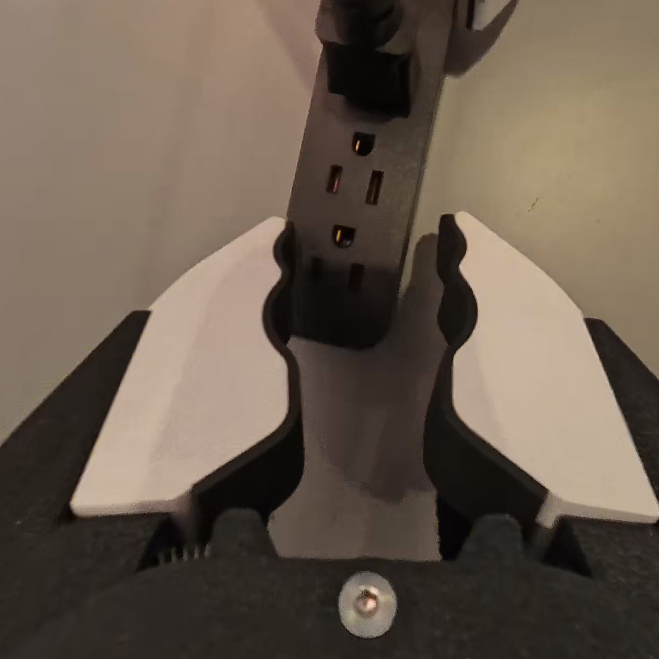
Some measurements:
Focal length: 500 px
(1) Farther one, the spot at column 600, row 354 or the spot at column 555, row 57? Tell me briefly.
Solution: Looks like the spot at column 555, row 57.
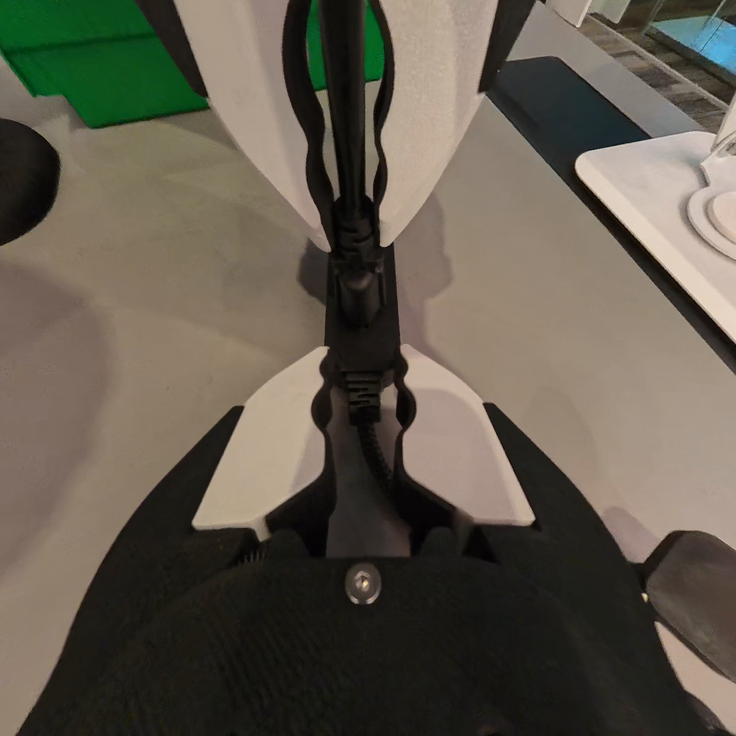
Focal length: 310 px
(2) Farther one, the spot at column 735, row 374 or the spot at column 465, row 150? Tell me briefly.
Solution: Looks like the spot at column 465, row 150.
